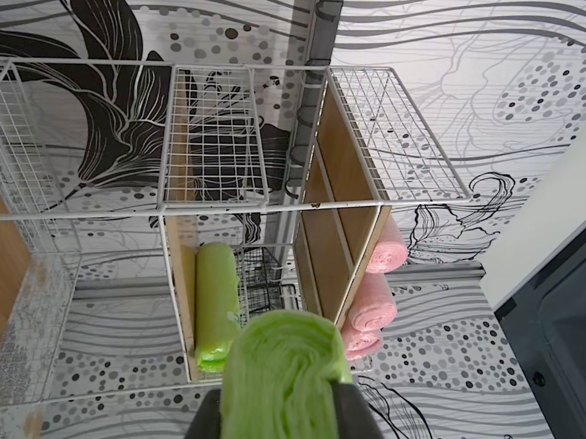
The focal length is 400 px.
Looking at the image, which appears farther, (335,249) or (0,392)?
(0,392)

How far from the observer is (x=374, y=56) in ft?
1.785

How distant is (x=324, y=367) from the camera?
0.095 m

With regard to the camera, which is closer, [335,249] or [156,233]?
[335,249]

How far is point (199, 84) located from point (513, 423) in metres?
0.842

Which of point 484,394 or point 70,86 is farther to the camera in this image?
point 484,394

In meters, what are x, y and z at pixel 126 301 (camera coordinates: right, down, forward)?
(-0.361, 0.163, 0.869)

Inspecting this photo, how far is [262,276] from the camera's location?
2.955ft

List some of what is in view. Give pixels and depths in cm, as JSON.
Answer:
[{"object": "green roll", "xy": [284, 426], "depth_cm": 8.2}]

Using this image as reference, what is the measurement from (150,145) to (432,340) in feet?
2.325

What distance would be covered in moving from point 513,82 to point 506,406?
0.606 meters

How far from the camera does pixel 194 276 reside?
47.3 centimetres

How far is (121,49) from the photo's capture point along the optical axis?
1.585ft

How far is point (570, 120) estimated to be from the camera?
70.2cm

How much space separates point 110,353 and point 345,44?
69.5cm

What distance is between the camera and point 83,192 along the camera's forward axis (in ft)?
2.136

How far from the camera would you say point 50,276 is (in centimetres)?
67.5

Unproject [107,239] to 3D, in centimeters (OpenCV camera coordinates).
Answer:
(-35.7, 3.3, 75.7)
